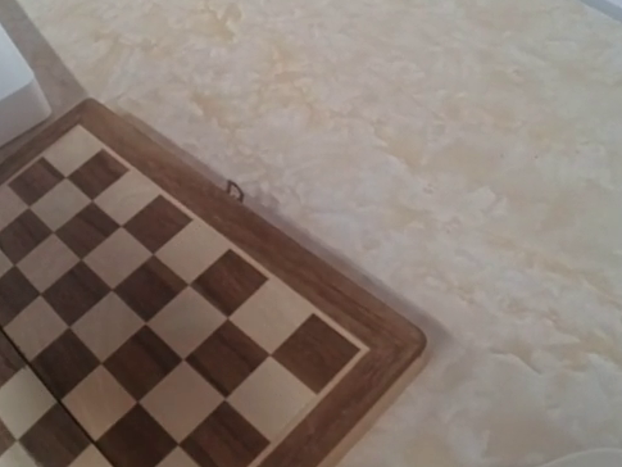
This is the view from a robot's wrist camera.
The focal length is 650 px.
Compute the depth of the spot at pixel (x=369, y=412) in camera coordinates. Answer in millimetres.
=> It's roughly 288 millimetres from the lens.
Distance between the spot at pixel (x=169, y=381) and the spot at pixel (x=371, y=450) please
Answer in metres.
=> Just about 0.101 metres.
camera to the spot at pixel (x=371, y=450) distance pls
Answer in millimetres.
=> I'd estimate 298 millimetres.
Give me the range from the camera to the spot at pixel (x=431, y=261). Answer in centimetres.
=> The spot at pixel (x=431, y=261) sits about 35.6 centimetres away.
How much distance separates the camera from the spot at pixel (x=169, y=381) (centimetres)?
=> Close to 30.3 centimetres.
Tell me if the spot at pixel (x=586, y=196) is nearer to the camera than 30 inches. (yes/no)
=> Yes
